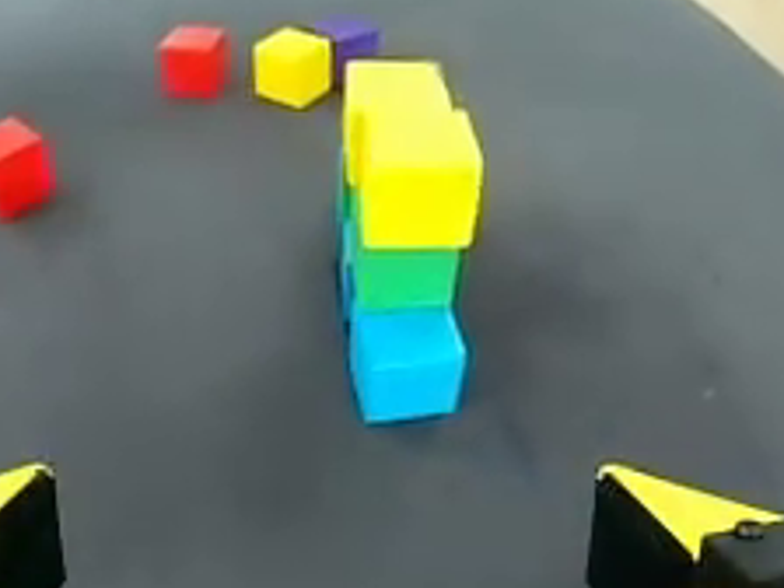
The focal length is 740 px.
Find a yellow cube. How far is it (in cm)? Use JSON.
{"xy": [425, 159], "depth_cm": 19.4}
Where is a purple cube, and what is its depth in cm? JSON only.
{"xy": [348, 36], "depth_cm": 39.7}
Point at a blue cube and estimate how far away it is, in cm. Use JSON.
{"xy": [411, 358], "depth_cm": 21.8}
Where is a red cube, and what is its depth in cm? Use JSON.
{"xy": [5, 159], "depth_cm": 29.8}
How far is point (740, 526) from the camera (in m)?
0.075
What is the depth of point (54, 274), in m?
0.282
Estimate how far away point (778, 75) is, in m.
0.470
